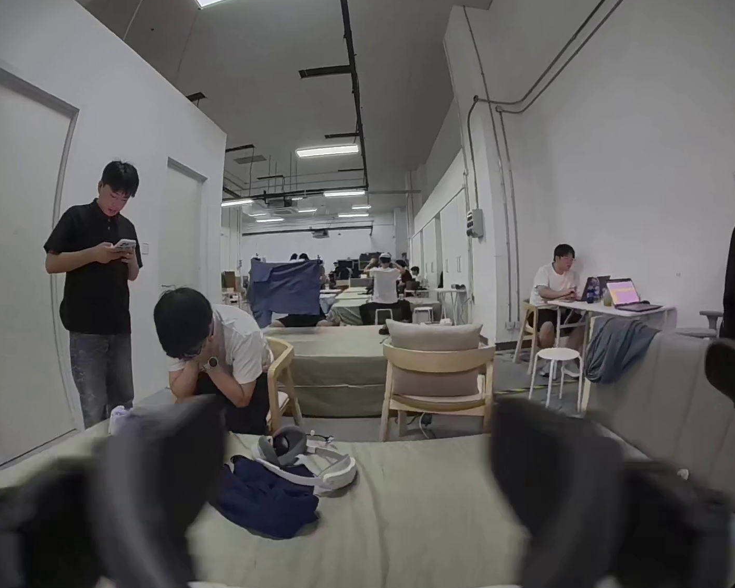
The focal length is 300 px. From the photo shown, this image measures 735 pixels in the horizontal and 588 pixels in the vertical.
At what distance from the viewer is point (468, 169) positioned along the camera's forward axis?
4.06m

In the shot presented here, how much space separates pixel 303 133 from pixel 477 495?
8.91m

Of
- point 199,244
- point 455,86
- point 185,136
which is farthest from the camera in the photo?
point 455,86

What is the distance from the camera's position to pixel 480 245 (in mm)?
3971

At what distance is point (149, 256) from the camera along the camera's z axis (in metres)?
2.19

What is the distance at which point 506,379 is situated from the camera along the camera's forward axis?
2572 mm

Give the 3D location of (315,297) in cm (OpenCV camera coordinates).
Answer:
(-46.4, 3.7, 260.7)

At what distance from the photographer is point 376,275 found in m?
4.93

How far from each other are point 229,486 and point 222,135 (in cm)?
414.6

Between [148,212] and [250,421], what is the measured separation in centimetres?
219.5

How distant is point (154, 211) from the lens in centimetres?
220.0

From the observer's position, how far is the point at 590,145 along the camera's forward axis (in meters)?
2.08

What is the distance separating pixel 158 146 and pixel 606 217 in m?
4.23

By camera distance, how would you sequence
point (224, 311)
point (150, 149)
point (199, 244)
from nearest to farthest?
point (224, 311), point (150, 149), point (199, 244)

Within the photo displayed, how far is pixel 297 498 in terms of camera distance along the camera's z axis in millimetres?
570

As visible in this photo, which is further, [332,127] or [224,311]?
[332,127]

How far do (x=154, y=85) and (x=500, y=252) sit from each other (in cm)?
426.6

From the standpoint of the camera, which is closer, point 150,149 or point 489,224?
point 150,149

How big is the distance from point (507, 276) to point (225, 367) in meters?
3.38

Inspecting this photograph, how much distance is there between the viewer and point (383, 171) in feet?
26.93

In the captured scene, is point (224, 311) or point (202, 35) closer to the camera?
point (224, 311)

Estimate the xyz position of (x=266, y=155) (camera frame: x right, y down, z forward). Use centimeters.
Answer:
(-310.1, -420.7, 806.1)

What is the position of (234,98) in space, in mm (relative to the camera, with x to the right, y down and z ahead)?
(-3089, -4505, 5414)
